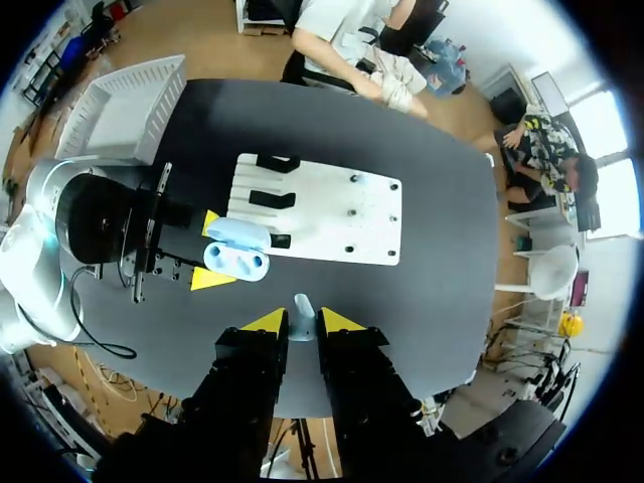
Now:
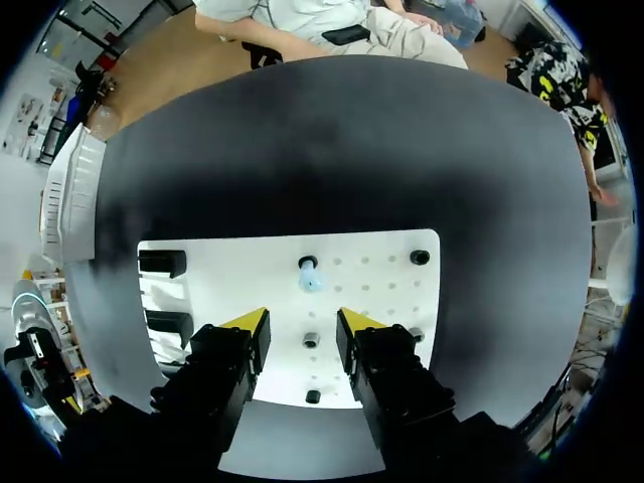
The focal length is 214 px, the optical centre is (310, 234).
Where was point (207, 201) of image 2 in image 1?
[302, 144]
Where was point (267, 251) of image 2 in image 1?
[335, 171]
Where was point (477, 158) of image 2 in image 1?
[420, 160]
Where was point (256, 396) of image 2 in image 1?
[312, 255]
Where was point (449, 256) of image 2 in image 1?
[405, 192]
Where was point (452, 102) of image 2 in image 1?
[414, 135]
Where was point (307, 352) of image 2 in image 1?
[348, 221]
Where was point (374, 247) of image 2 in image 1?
[378, 179]
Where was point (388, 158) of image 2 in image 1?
[384, 150]
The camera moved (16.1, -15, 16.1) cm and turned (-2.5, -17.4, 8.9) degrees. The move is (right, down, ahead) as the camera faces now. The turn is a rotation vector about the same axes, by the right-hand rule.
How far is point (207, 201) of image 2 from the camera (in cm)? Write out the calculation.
In image 1: (302, 144)
Lens distortion: too large to triangulate
Depth by eye ≈ 18.0 cm
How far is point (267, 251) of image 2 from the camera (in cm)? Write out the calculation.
In image 1: (335, 171)
Lens distortion: small
With the camera's turn undone = (335, 171) rotated by (2.5, 17.4, -8.9) degrees = (394, 146)
Parallax in x = 394 - 267 = 127 px
Pixels from centre = 394 - 310 = 84 px
Depth = (focal length * move right - pixels from centre * move ahead) / parallax = (214 * 16.1 - 84 * 16.1) / 127 = (3445.4 - 1352.4) / 127 = 2093 / 127 = 16.5 cm
